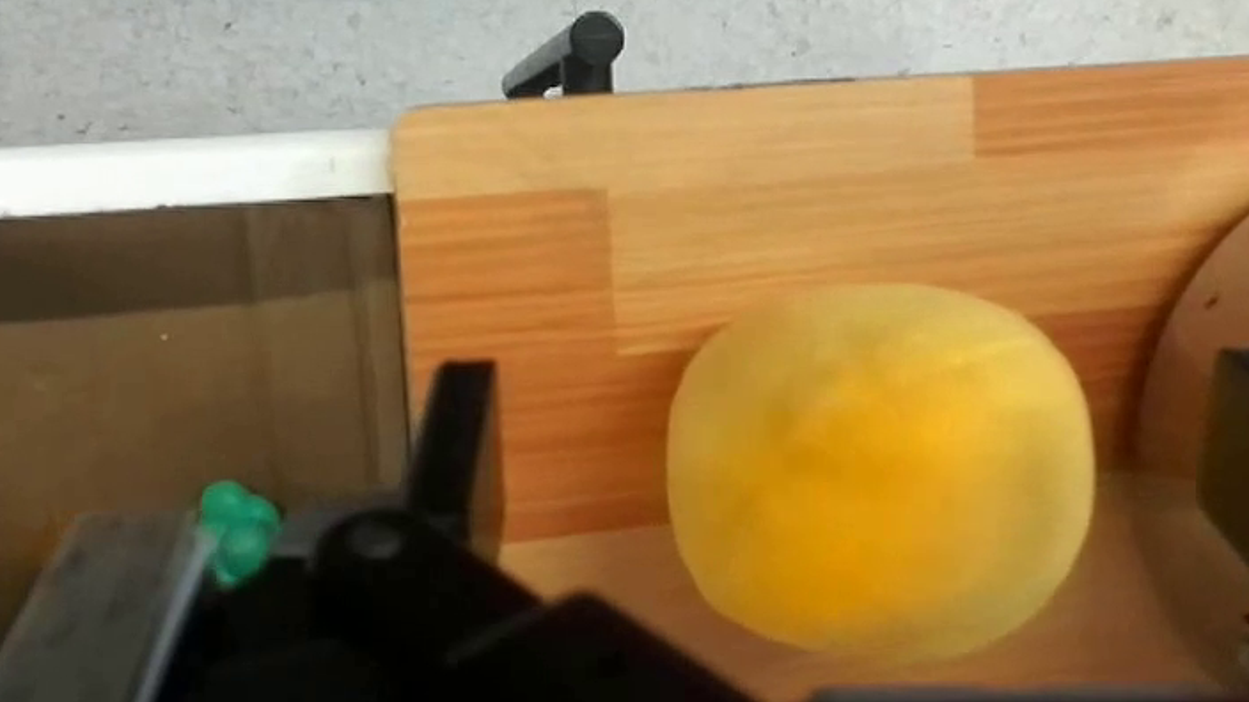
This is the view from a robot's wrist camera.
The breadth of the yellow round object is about 6.1 cm.
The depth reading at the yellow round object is 18.1 cm.
